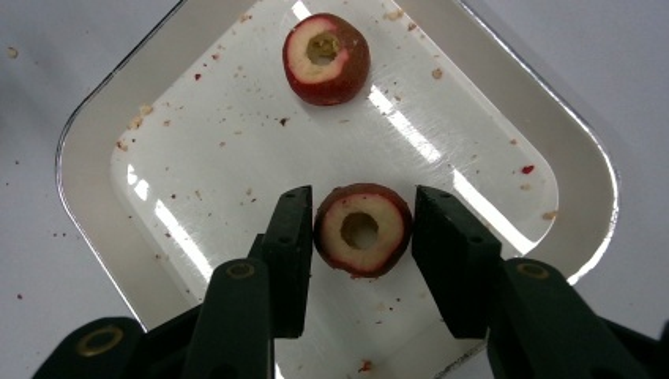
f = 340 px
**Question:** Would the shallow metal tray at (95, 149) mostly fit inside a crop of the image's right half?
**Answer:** no

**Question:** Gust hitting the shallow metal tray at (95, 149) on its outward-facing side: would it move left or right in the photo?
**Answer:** right

